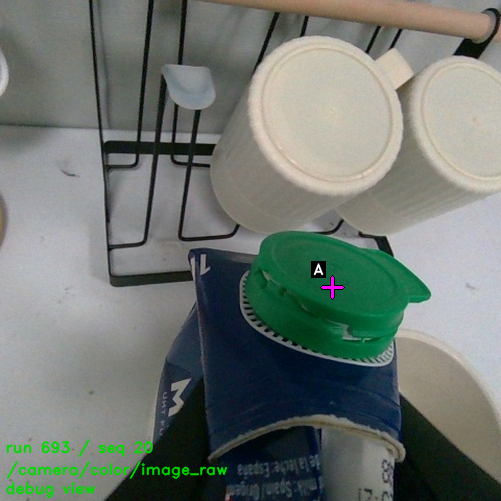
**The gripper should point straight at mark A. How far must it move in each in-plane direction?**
Right by 7 mm / up by 28 mm

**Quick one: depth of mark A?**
73 mm

